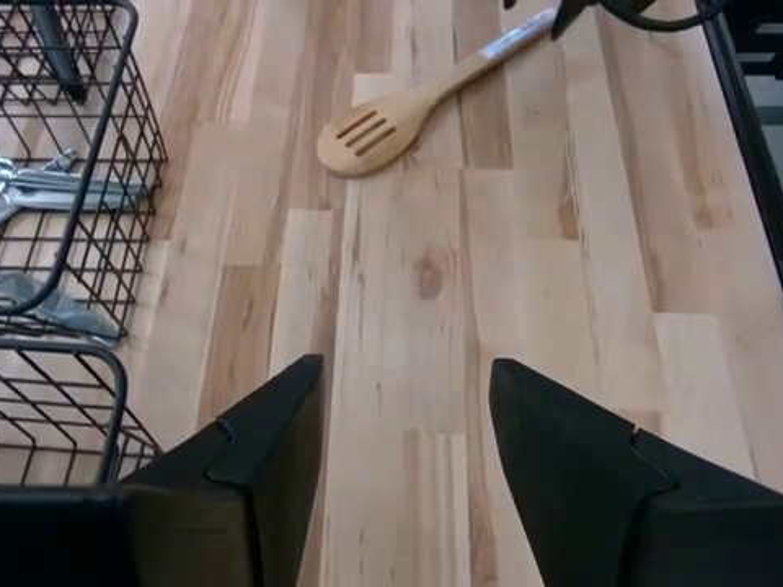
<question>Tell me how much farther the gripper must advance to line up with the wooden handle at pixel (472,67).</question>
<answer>41 cm.</answer>
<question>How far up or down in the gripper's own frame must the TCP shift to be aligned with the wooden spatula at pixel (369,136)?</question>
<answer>Up 3 cm.</answer>
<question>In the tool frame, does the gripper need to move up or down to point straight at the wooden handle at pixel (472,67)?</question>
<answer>Up.</answer>
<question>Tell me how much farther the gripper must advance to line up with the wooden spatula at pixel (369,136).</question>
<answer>36 cm.</answer>
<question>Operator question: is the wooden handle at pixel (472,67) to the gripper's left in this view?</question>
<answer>No.</answer>
